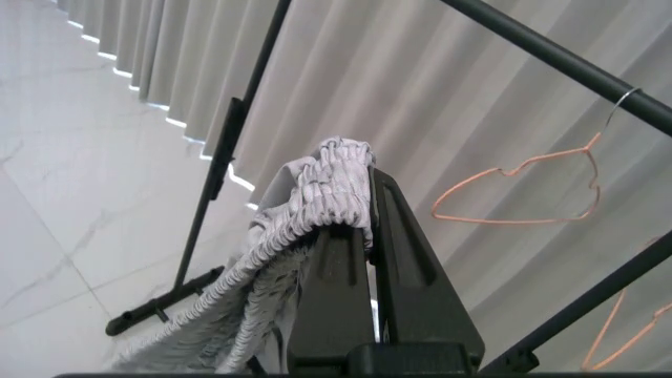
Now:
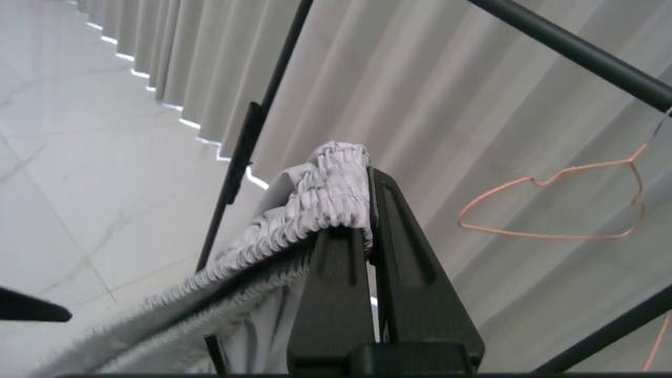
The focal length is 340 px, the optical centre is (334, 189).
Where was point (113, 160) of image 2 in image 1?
[96, 159]
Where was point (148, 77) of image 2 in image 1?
[131, 76]
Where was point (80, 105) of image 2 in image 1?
[60, 104]
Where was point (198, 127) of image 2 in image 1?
[185, 126]
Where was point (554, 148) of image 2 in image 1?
[528, 144]
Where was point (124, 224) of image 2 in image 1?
[107, 222]
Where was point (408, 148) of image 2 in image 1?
[390, 145]
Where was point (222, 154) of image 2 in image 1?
[204, 153]
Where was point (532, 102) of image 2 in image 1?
[507, 99]
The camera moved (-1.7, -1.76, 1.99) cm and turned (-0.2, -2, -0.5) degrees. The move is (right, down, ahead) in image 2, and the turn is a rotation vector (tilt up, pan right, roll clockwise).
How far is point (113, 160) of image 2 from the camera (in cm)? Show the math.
Match in image 1: (96, 159)
Lens distortion: small
Without the rotation = (96, 159) rotated by (0.2, 2, 0.5) degrees = (113, 157)
Parallax in y = 157 - 160 = -3 px, too small to triangulate
Depth ≈ 145.1 cm
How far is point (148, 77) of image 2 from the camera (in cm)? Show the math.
Match in image 1: (131, 76)
Lens distortion: small
Without the rotation = (131, 76) rotated by (0.2, 2, 0.5) degrees = (148, 75)
Parallax in y = 75 - 77 = -2 px, too small to triangulate
Depth ≈ 200.7 cm
